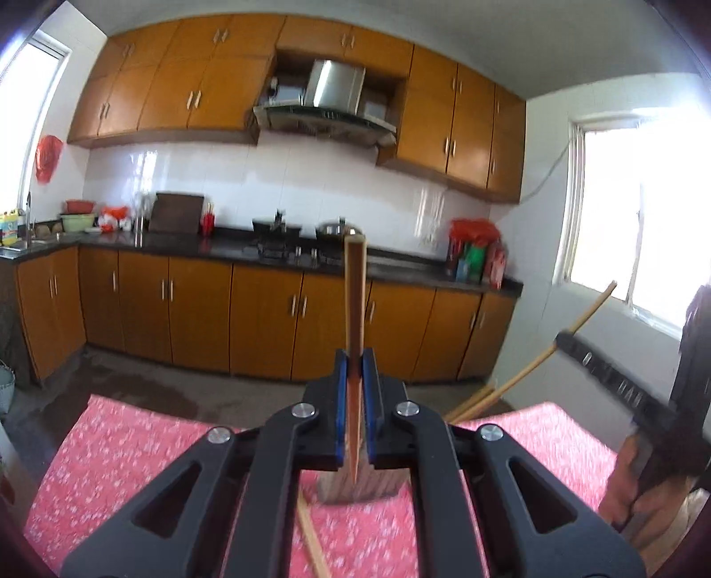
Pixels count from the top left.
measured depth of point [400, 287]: 1520 millimeters.
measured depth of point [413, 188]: 1956 millimeters.
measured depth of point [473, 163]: 1620 millimeters.
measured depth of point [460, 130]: 1533 millimeters.
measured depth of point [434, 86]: 1407 millimeters.
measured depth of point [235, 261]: 1284 millimeters.
